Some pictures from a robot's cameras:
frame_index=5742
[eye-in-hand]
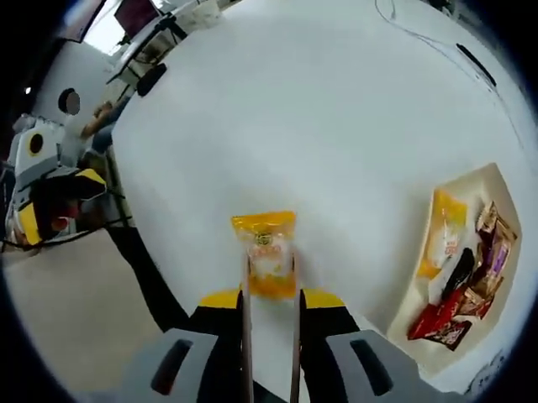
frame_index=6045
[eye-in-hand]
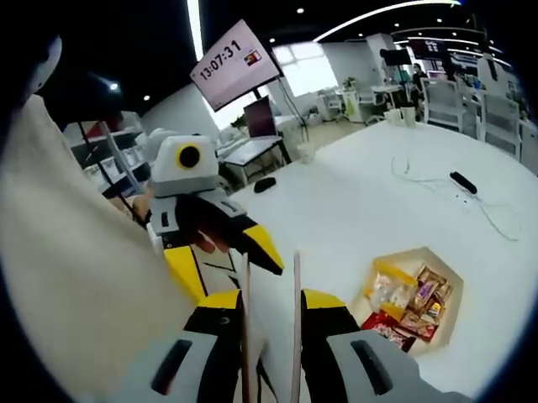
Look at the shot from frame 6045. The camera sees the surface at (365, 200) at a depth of 44.4 centimetres.
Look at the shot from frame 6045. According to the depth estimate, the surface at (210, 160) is 18.3 centimetres from the camera.
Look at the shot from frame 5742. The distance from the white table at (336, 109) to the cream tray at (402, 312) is 20.4 centimetres.
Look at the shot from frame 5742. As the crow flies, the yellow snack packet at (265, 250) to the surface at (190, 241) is 9.7 centimetres.
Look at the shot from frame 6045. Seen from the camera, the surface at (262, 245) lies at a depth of 14.8 centimetres.
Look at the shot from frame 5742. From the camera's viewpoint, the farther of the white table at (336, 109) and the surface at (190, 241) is the surface at (190, 241).
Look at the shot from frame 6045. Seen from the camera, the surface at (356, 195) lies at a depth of 47.7 centimetres.
